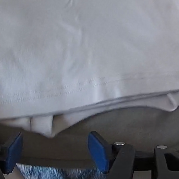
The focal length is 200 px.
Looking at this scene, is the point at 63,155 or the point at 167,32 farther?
the point at 167,32

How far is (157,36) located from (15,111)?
0.199 m

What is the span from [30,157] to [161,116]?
0.151m

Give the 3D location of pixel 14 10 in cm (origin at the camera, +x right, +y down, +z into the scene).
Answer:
(-9.2, -9.9, 21.9)

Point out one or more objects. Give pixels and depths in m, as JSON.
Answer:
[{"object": "white folded garment", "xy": [54, 41], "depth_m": 0.206}]

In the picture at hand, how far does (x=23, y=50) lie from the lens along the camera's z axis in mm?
193

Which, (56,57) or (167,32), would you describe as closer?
(56,57)

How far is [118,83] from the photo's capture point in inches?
7.67

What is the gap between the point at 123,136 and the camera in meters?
0.201

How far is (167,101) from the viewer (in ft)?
0.677

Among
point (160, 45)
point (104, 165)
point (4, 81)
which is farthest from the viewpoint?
point (160, 45)

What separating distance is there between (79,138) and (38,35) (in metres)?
0.120

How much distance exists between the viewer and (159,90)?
20.2 centimetres

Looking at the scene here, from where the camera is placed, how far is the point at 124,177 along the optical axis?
7.0cm

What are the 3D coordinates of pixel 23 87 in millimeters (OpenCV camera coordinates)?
(-61, -1, 176)

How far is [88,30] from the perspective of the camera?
22.5 cm

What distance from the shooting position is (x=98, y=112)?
0.615ft

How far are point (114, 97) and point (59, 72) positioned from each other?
59mm
